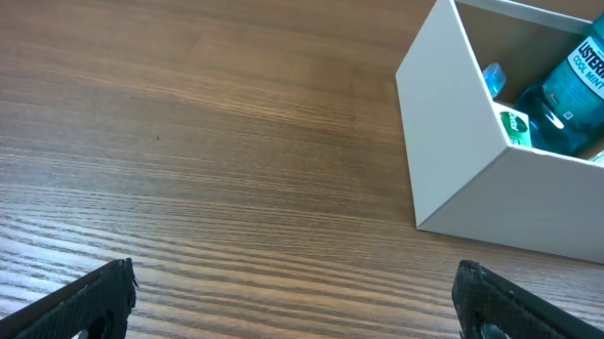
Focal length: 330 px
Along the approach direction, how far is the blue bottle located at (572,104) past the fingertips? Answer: 220 millimetres
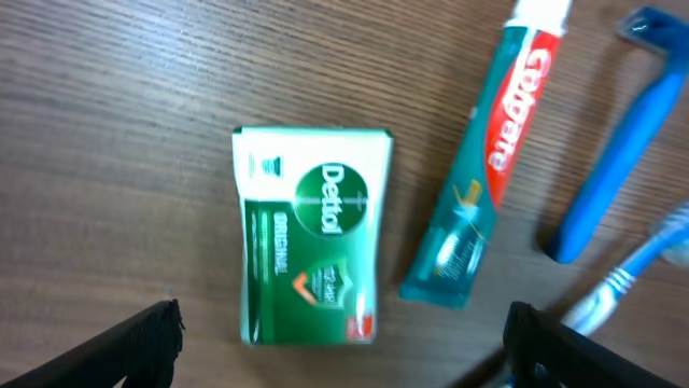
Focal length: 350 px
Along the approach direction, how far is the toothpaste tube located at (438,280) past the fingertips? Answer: 56 millimetres
